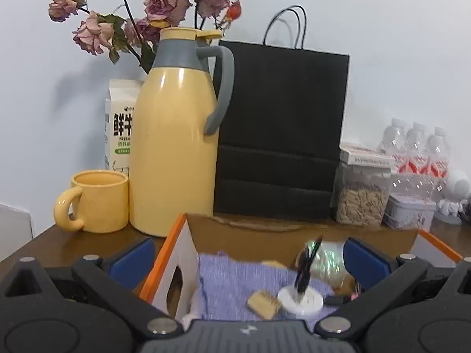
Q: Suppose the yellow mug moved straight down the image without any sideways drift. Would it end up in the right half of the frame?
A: No
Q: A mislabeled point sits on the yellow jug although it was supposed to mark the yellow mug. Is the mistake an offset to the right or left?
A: Right
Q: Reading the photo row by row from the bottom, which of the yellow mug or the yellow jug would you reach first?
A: The yellow mug
